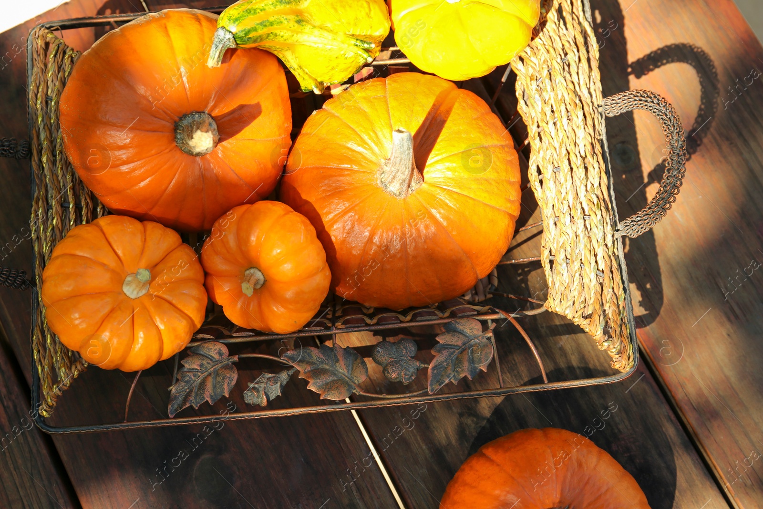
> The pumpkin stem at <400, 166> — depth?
Somewhere near 48.6cm.
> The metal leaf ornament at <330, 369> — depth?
Somewhere near 50.0cm.
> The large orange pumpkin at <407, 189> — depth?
Somewhere near 50.9cm.
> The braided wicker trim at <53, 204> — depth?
Somewhere near 51.4cm.
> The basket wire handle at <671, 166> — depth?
Somewhere near 51.1cm.
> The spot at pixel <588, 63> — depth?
Somewhere near 52.0cm.
